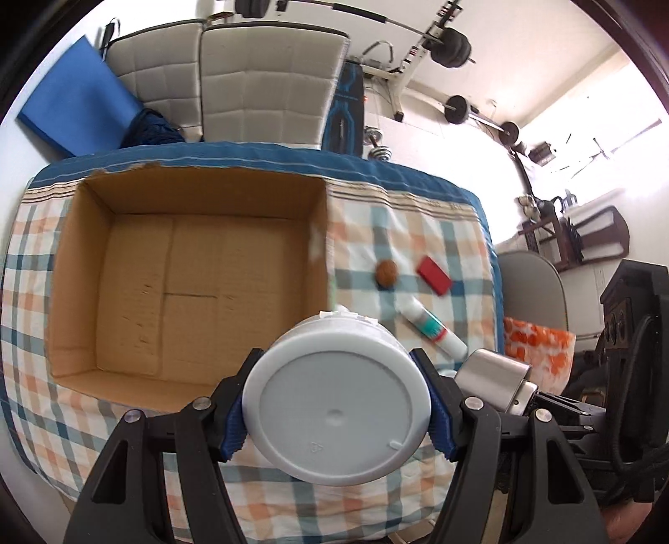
Prompt: Does the open cardboard box near column 187, row 273 or the white plastic jar near column 336, row 401 sit farther from the camera?
Response: open cardboard box

Prompt: Distance of the spot at pixel column 127, row 218 from the lens? Give it in centimeters. Number only.
Response: 25.7

Prompt: Check if the spot at pixel column 364, row 147 is closer to camera than the spot at pixel column 418, row 383. Reply YES or NO.
Response: NO

Prompt: Please tell me the depth of the spot at pixel column 123, row 231 as seen from the camera. Give it in centimeters. Number only.
Response: 25.3

Prompt: How far from the camera would you say the spot at pixel column 319, row 387 is? Give it in centimeters. Number only.
Response: 8.3

Prompt: From this vantage point, how far off is the spot at pixel column 531, row 255? Give it in centimeters. Number only.
Response: 39.4

